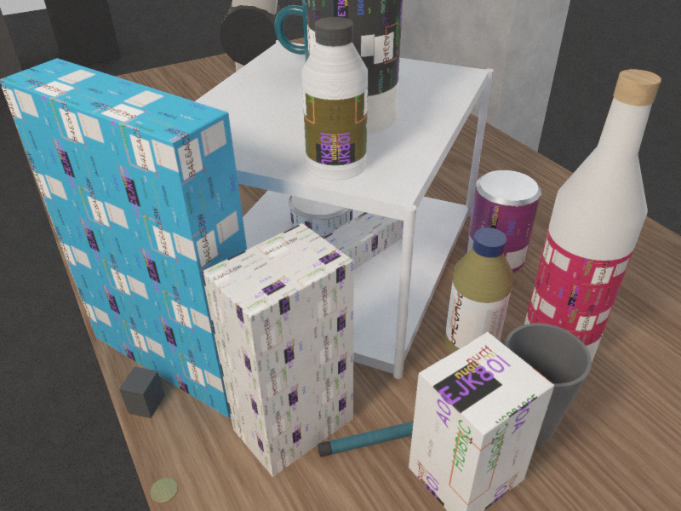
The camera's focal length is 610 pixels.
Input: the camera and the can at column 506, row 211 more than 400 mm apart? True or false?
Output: True
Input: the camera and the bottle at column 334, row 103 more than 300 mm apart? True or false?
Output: True
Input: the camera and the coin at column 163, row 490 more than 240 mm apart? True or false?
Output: True
